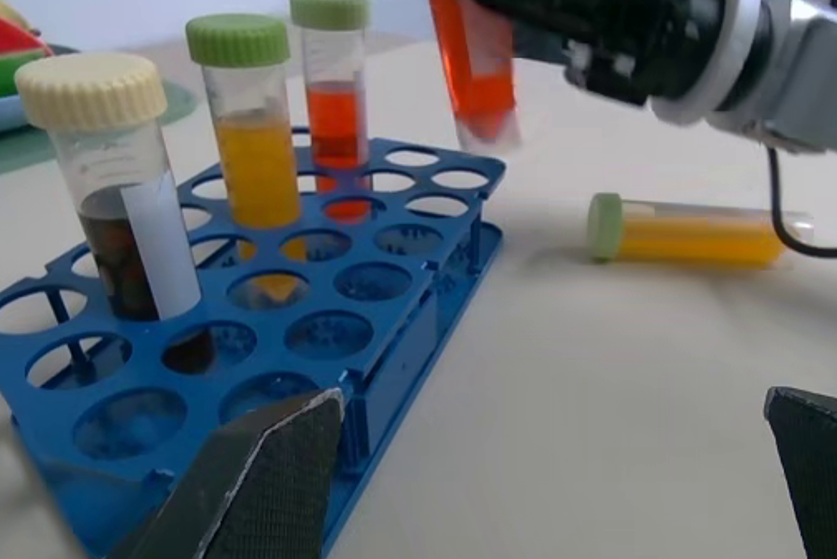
(1) Say the depth of the green cap at (227, 38).
Solution: The green cap at (227, 38) sits about 21.8 centimetres away.
(2) Quick question, how long is the green cap at (227, 38)?
Solution: About 3.3 centimetres.
